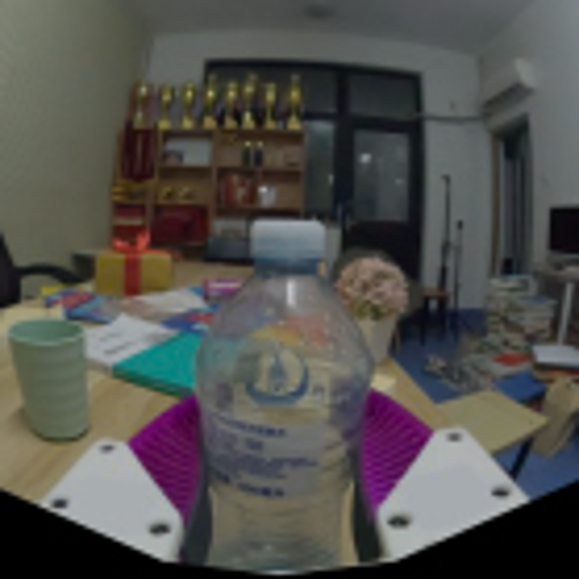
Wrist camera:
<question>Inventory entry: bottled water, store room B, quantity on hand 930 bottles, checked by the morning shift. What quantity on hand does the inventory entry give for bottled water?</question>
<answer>930 bottles</answer>
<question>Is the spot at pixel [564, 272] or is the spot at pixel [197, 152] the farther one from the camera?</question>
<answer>The spot at pixel [197, 152]</answer>
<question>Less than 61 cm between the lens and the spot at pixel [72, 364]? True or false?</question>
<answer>True</answer>
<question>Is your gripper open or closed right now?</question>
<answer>Its purple fingers are spread apart around the bottle, so it isn't fully closed.</answer>
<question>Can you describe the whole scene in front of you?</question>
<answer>A wooden table in an office-like room holds papers, a ribbed cup, a gift-like box with a red ribbon and a pot of pale pink flowers, with a clear plastic bottle close up in the foreground. Behind it, a wooden shelf is topped with a row of gold trophies beside a dark-framed door. To the right, books are stacked on and around a blue floor, and an air conditioner is mounted on the wall.</answer>
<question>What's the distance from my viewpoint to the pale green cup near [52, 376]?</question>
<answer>About 25.2 cm</answer>
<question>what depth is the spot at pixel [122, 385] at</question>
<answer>About 41.1 cm</answer>
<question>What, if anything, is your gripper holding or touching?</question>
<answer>It appears to be holding a clear plastic bottle with a white cap.</answer>
